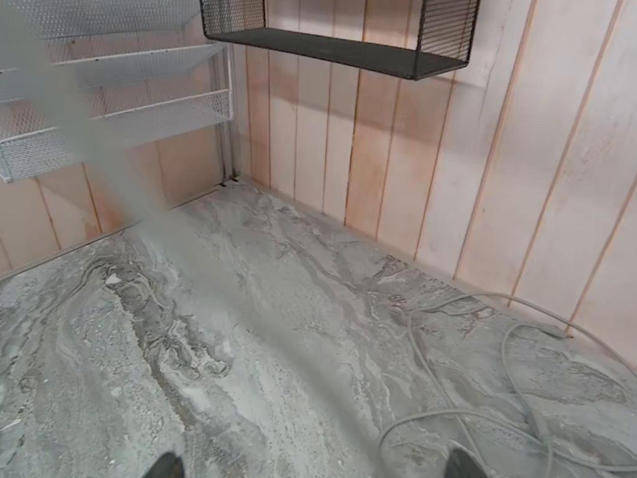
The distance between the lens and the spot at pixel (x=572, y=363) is 45 cm.
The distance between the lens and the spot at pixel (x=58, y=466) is 34 cm.
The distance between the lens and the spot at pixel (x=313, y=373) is 43 cm.
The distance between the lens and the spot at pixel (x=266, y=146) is 77 cm.
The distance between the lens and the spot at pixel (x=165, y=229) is 62 cm.
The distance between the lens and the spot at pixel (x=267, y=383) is 42 cm.
